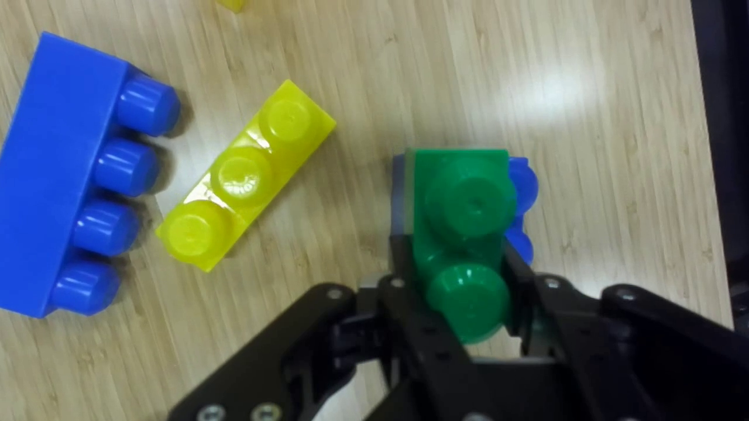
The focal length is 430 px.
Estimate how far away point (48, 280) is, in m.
0.199
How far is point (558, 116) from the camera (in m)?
0.257
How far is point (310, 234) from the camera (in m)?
0.244
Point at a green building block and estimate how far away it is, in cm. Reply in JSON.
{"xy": [461, 196], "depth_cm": 12.6}
